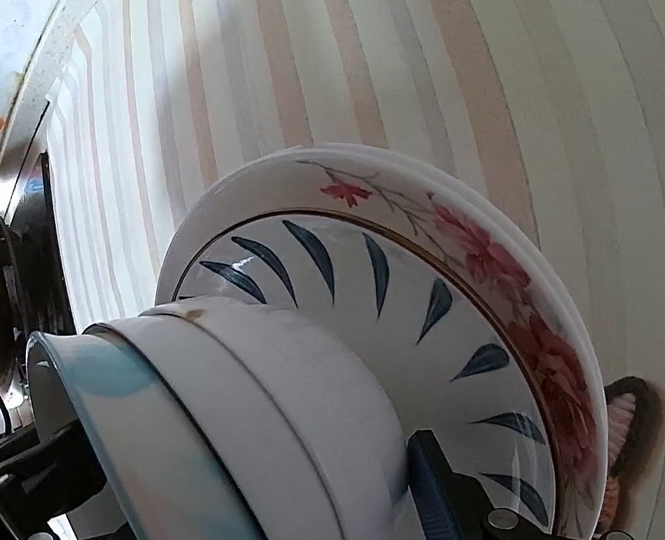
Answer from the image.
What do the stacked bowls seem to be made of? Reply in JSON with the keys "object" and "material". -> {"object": "stacked bowls", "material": "ceramic"}
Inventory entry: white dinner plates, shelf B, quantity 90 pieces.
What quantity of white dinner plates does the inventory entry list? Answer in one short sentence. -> The entry lists 90 pieces.
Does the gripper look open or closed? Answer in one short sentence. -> The gripper looks open, with its jaws apart on either side of the bowls.
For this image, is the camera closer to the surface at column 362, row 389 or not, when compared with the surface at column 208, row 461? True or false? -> false
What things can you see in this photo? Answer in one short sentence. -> I can see floral plates, a stack of bowls, a striped cloth surface, and parts of a black gripper.
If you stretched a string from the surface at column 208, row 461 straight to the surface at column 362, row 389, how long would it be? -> 4.7 cm
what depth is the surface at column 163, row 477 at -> 6.5 cm
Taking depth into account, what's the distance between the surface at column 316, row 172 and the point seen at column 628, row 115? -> 9.8 cm
